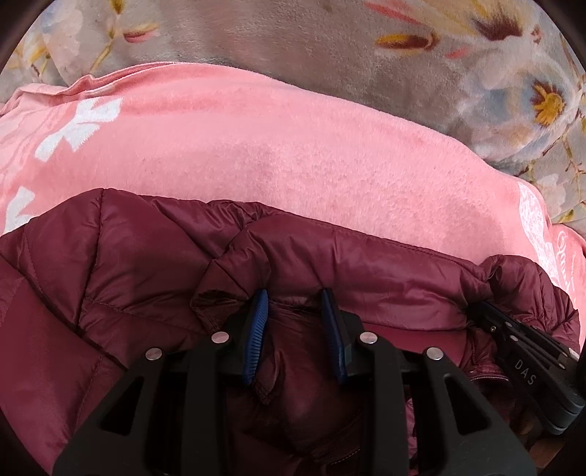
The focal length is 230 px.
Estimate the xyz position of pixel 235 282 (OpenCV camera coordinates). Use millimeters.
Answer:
(-28, 22, 105)

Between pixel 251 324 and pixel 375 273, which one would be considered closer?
pixel 251 324

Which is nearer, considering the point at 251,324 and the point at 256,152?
the point at 251,324

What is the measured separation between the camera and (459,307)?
0.118m

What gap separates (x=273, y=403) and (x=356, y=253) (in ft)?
0.279

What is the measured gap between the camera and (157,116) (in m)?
0.142

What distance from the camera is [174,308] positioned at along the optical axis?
0.315 feet

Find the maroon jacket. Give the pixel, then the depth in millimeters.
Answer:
[128, 278], 89 millimeters

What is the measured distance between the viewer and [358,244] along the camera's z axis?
0.383ft

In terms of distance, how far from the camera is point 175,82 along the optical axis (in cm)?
15.5

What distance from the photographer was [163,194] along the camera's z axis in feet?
0.395

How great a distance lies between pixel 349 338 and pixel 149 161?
0.158 meters

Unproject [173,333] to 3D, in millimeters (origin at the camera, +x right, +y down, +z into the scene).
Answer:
(-57, 46, 89)

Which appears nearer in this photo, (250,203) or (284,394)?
(284,394)

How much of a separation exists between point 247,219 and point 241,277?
3.1cm

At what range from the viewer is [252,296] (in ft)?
0.352

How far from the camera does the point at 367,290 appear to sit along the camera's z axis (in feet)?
0.371

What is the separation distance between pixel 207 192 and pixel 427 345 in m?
0.157

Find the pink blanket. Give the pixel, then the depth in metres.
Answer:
(256, 147), 0.140 metres
